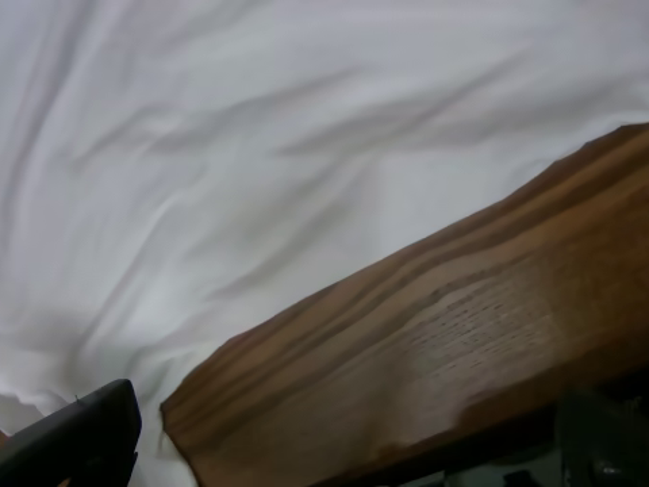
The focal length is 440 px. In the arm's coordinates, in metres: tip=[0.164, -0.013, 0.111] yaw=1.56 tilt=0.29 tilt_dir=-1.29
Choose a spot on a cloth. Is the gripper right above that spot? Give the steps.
Cloth: pixel (196, 150)
Where the gripper would land: (434, 189)
Error right in the image ≈ -0.124 m
Error up in the image ≈ 0.007 m
Image right, in the arm's axes = (cos(yaw), sin(yaw)) = (cos(1.56), sin(1.56)) = (0.011, 1.000)
Image up, in the arm's axes = (-sin(yaw), cos(yaw)) = (-1.000, 0.011)
Move = error right × image right + error up × image up = -0.124 × (0.011, 1.000) + 0.007 × (-1.000, 0.011) = (-0.008, -0.124) m
New position = tip + move = (0.164, -0.013) + (-0.008, -0.124) = (0.156, -0.137) m
Distance to move = √((-0.008)² + (-0.124)²) = 0.124 m
Lined up (within 0.02 m)? 0.124 ≥ 0.02, so no
